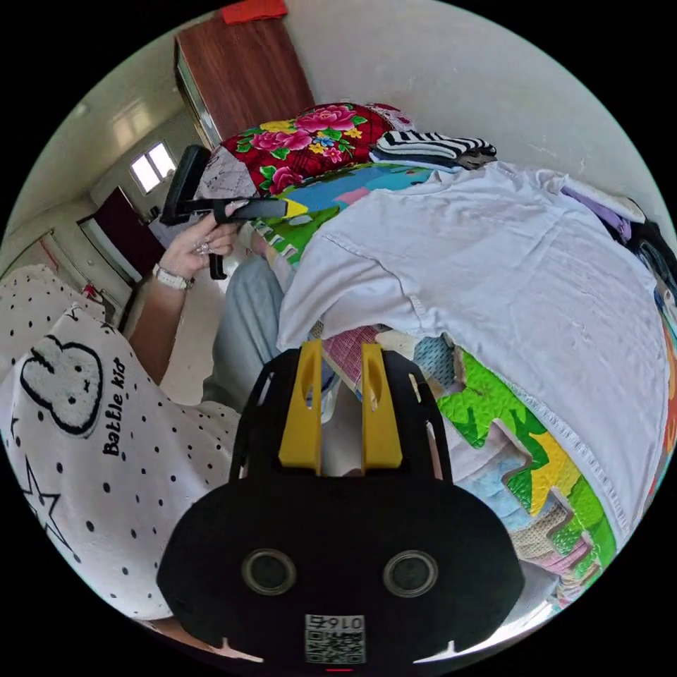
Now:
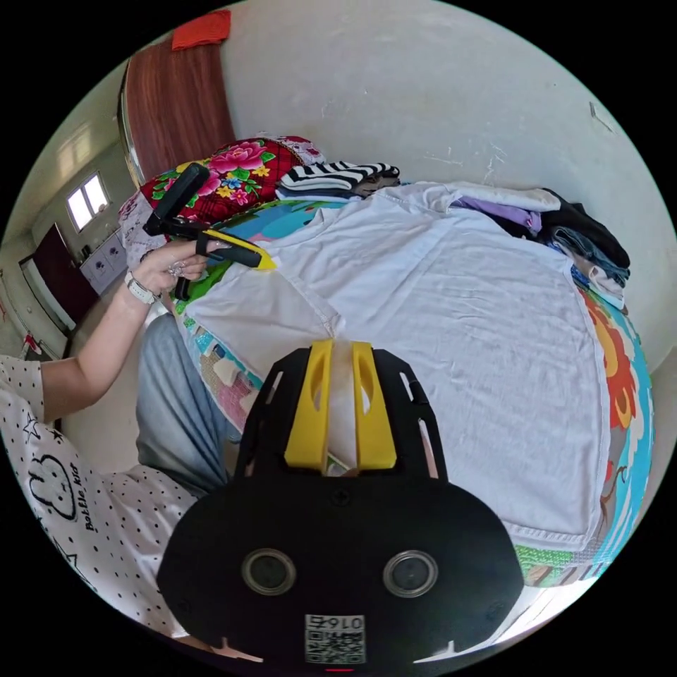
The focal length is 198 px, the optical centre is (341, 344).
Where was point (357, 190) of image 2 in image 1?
[460, 161]
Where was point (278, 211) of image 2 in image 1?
[375, 172]
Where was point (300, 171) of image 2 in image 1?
[396, 136]
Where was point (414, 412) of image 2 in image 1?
on the gripper
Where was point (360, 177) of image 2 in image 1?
[463, 148]
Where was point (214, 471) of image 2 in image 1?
hidden
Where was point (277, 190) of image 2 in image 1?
[371, 153]
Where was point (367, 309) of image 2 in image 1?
[510, 263]
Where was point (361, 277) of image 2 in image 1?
[496, 235]
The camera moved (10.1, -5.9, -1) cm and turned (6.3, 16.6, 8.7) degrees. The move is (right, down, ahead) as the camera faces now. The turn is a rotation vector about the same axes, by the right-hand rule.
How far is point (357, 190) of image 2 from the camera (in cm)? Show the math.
Match in image 1: (460, 161)
Lens distortion: too large to triangulate
Estimated depth ≈ 53.8 cm
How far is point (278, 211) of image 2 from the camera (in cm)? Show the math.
Match in image 1: (375, 172)
Lens distortion: too large to triangulate
Estimated depth ≈ 59.8 cm
